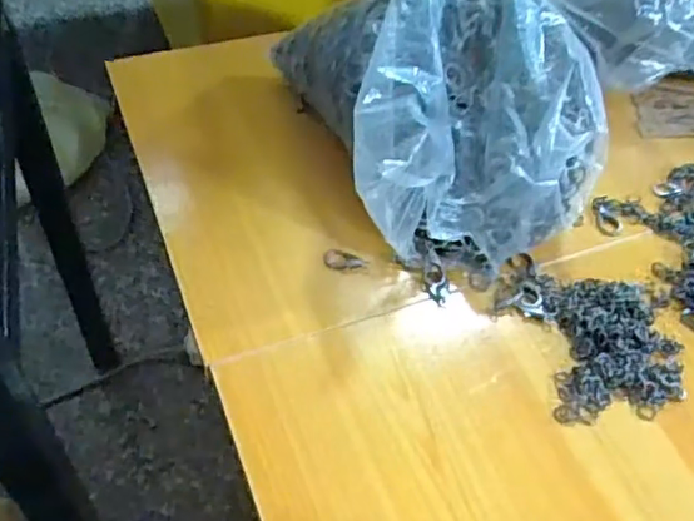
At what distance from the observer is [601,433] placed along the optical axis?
0.384 m

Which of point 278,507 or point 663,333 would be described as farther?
point 663,333

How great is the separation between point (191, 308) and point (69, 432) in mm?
572

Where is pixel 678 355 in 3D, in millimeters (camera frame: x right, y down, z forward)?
(191, 54, 414)

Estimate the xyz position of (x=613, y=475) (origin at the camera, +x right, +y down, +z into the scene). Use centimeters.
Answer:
(13.6, 11.0, 36.9)

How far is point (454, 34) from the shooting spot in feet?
1.515

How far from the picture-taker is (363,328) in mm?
417

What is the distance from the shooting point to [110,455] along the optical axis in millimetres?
873

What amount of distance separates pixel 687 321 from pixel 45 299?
84.1 cm

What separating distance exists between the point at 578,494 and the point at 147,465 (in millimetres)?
636

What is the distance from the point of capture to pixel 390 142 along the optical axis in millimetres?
426

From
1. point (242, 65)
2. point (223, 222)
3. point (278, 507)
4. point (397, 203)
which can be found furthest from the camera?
point (242, 65)

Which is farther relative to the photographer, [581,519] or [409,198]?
[409,198]

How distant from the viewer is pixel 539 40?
43.9 centimetres

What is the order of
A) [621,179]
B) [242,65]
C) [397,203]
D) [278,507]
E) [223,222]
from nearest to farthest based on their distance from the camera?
[278,507] < [397,203] < [223,222] < [621,179] < [242,65]

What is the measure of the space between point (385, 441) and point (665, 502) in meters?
0.144

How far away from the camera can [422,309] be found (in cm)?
42.9

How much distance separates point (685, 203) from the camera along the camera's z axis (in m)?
0.505

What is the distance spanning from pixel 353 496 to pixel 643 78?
41.1 centimetres

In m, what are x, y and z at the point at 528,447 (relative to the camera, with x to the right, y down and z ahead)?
(0.094, 0.098, 0.376)

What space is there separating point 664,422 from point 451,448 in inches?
4.68

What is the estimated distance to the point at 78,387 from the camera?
943 mm

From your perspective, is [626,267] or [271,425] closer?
[271,425]
